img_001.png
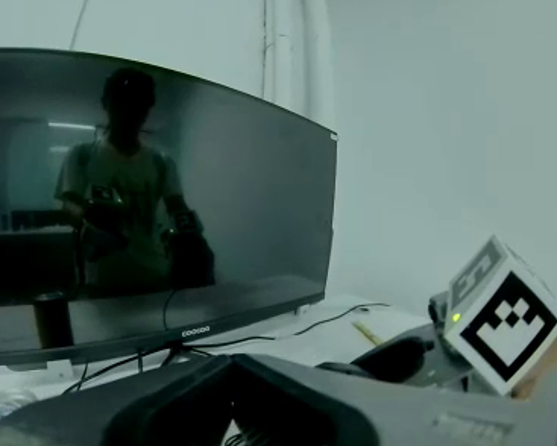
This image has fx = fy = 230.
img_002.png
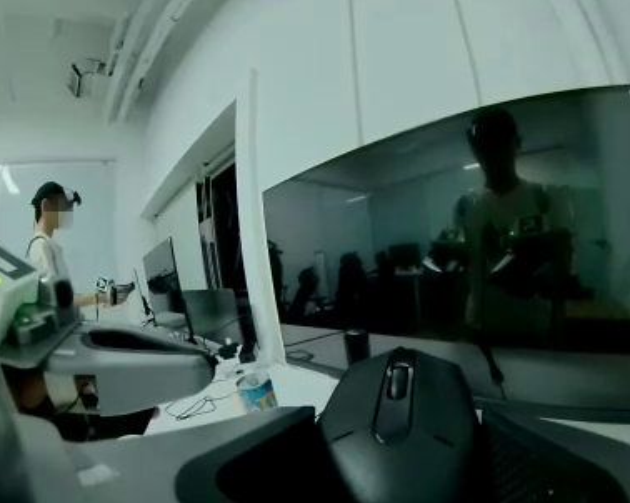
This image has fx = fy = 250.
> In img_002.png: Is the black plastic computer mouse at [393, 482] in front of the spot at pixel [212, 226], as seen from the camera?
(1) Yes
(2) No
1
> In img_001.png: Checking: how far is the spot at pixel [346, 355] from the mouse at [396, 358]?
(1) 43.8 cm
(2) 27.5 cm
2
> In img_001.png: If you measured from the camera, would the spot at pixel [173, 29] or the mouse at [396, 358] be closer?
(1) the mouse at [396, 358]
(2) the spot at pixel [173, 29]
1
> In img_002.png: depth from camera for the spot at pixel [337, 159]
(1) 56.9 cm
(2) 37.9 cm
2
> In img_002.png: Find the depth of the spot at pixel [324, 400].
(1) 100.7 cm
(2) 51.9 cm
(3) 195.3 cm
2
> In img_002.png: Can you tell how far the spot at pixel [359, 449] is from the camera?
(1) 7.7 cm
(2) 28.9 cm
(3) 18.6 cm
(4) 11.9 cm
1
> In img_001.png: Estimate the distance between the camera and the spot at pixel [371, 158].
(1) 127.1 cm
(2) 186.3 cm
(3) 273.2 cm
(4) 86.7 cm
4
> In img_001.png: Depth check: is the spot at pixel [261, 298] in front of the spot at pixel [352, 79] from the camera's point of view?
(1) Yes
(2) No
1
